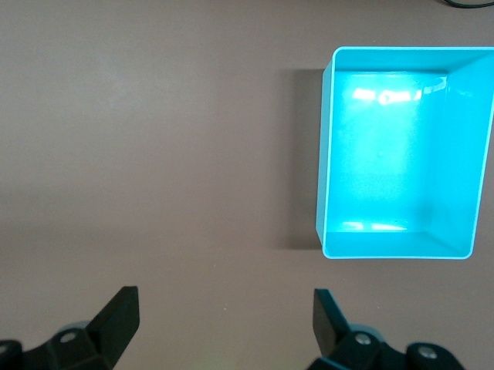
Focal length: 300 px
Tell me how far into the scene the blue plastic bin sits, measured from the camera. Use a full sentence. The blue plastic bin lies at roughly 539 mm from the camera.
